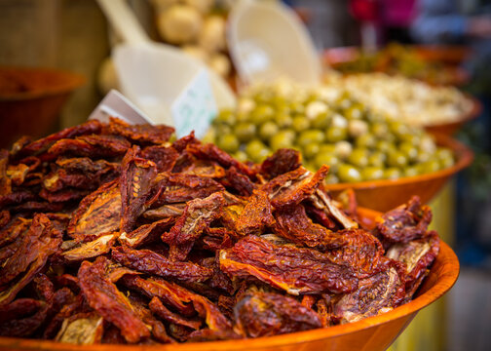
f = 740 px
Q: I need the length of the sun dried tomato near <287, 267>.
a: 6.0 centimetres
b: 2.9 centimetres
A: a
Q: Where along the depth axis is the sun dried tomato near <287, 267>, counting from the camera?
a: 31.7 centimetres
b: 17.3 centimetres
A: a
